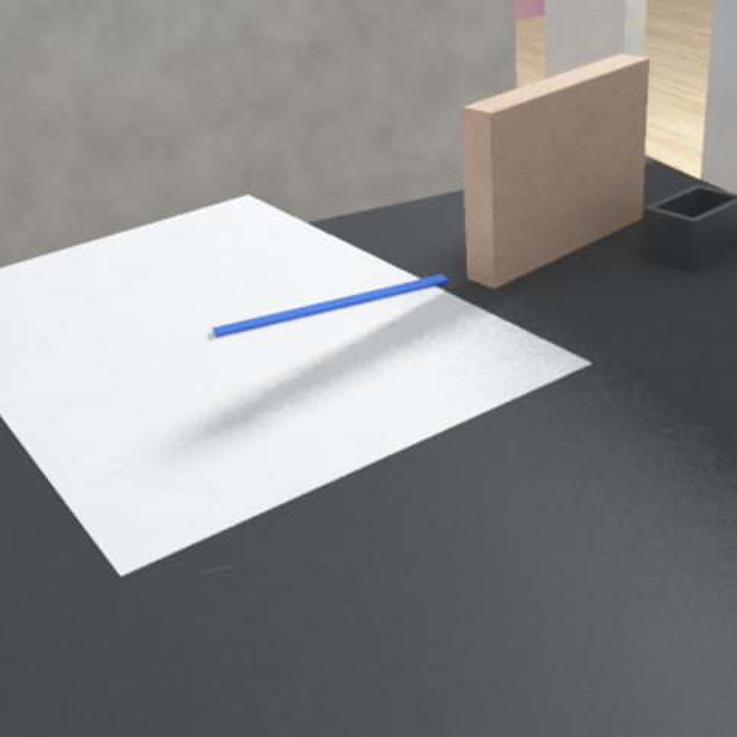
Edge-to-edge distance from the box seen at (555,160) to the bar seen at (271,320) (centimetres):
2
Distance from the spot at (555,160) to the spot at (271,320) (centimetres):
27
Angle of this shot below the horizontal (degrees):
29
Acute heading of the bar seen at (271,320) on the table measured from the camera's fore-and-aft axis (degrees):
72
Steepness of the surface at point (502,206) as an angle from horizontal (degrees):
90
